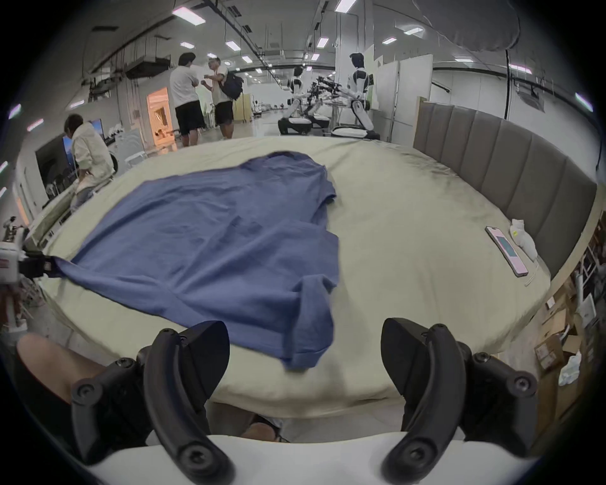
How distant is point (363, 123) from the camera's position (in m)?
2.165

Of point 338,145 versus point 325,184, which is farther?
point 338,145

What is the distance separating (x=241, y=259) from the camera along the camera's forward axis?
0.207 metres

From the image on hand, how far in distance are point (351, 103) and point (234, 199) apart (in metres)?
2.659

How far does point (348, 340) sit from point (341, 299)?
1.87 inches

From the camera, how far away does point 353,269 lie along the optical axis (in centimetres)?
21.8

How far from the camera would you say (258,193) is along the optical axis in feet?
1.158

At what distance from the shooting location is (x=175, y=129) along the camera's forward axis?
16.013 feet

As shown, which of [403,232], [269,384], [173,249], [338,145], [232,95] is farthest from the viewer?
[232,95]

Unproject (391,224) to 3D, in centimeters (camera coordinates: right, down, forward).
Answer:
(15.6, -3.3, 29.1)

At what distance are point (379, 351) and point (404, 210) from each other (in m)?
0.284

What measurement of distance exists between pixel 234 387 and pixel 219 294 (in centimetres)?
9.6

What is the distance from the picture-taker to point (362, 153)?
0.648 m

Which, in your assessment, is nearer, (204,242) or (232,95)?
(204,242)

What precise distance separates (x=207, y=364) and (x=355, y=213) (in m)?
0.300

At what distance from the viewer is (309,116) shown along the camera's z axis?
4073 millimetres

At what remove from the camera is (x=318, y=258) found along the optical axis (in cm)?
21.8

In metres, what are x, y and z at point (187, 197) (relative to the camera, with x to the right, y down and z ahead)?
(-0.266, -0.103, 0.350)

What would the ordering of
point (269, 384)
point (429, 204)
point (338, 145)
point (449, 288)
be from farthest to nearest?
point (338, 145) → point (429, 204) → point (449, 288) → point (269, 384)

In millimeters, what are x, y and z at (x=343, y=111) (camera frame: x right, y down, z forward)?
(1191, -3819, 4277)

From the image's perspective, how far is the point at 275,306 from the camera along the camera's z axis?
165 mm

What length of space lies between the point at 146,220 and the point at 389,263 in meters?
0.461

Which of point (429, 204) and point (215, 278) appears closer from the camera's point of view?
point (215, 278)
